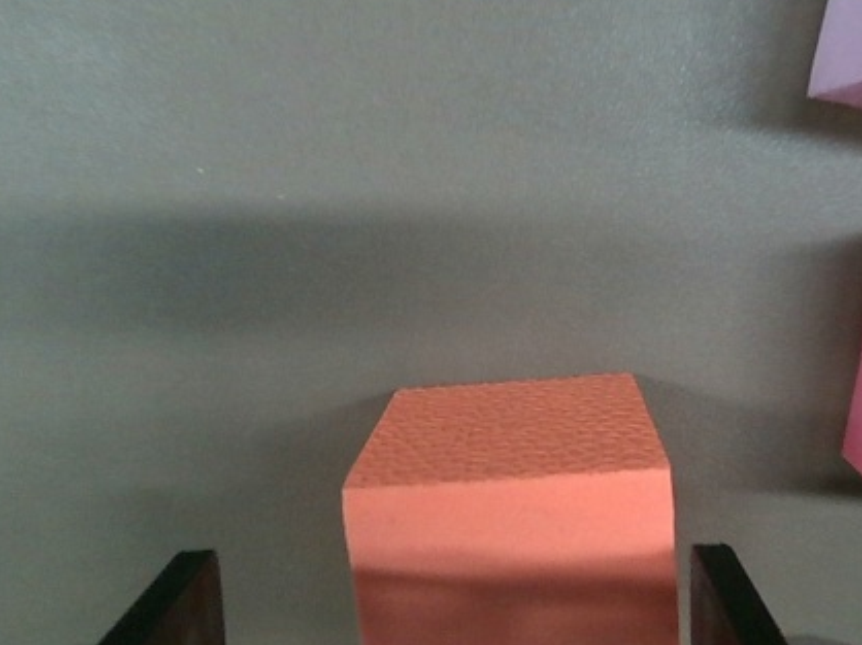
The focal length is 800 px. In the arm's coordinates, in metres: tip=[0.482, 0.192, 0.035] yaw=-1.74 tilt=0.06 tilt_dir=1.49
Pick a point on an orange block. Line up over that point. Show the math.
Orange block: at (512, 503)
Spot straight below the gripper: (457, 559)
Error right in the image ≈ 0.013 m
Error up in the image ≈ 0.021 m
Image right, in the arm's axes = (cos(yaw), sin(yaw)) = (cos(-1.74), sin(-1.74)) = (-0.168, -0.986)
Image up, in the arm's axes = (-sin(yaw), cos(yaw)) = (0.986, -0.168)
Move = error right * image right + error up * image up = 0.013 * (-0.168, -0.986) + 0.021 * (0.986, -0.168) = (0.019, -0.016) m
Target = tip + move = (0.482, 0.192) + (0.019, -0.016) = (0.501, 0.176) m
Length of the move = sqrt(0.019^2 + (-0.016)^2) = 0.025 m
Lined up before the move (within 0.02 m)? 0.025 >= 0.02, so no
